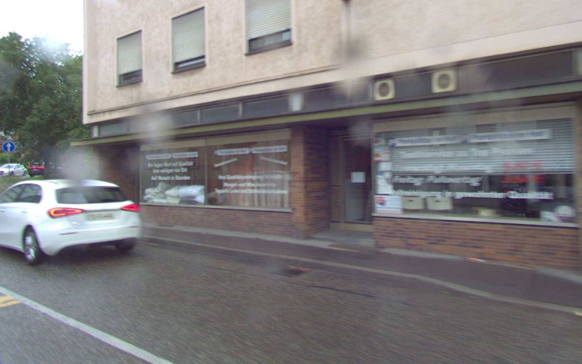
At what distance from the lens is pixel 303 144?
27.4ft

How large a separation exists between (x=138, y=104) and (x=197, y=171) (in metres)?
3.07

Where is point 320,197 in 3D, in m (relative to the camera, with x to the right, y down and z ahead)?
(0.65, 0.33, 8.81)

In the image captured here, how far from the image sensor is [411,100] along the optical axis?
6720mm

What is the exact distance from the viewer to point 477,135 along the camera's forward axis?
6.44 m

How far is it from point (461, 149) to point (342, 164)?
10.8ft

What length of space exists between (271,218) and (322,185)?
1.39 m

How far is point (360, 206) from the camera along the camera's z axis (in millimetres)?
9914

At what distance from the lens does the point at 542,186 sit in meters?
6.49

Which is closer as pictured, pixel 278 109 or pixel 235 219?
pixel 278 109

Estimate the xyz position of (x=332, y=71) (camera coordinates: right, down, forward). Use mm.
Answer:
(791, -2060, 7661)

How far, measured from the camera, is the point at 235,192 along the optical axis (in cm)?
1081

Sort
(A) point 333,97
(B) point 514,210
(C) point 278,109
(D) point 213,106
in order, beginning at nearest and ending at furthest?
1. (B) point 514,210
2. (C) point 278,109
3. (A) point 333,97
4. (D) point 213,106

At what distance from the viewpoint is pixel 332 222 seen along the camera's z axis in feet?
29.8

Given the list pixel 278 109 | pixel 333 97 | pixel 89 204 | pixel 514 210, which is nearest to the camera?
pixel 89 204

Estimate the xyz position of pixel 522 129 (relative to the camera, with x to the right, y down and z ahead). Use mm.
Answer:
(3555, -775, 6052)

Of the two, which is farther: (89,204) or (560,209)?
(560,209)

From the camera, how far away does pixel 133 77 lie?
40.3 feet

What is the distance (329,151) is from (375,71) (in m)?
2.35

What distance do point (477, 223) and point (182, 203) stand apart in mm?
7525

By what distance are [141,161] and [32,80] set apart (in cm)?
2499

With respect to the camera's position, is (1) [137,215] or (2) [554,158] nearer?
(2) [554,158]

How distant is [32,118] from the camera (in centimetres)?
3075
